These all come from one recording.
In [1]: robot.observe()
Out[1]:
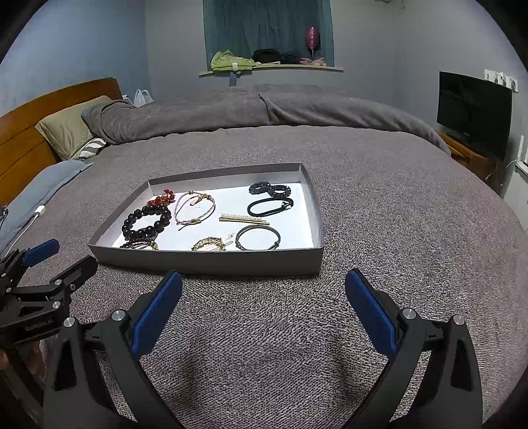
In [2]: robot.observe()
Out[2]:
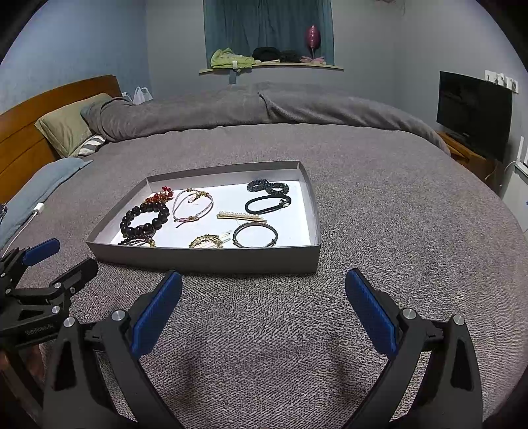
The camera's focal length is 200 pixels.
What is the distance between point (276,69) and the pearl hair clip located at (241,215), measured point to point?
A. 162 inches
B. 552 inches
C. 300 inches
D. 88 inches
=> D. 88 inches
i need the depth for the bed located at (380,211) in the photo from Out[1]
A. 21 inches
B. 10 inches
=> B. 10 inches
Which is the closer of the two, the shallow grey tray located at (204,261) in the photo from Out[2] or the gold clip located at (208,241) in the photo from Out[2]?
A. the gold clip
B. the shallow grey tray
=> B. the shallow grey tray
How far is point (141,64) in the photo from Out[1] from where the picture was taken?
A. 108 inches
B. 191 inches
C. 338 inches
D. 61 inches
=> D. 61 inches
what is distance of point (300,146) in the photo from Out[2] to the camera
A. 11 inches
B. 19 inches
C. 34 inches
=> B. 19 inches
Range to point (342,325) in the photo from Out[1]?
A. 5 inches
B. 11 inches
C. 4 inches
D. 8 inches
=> A. 5 inches
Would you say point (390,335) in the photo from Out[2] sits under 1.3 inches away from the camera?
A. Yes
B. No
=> B. No
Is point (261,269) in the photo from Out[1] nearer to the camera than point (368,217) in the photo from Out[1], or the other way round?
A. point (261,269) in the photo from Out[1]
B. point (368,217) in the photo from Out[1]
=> A. point (261,269) in the photo from Out[1]
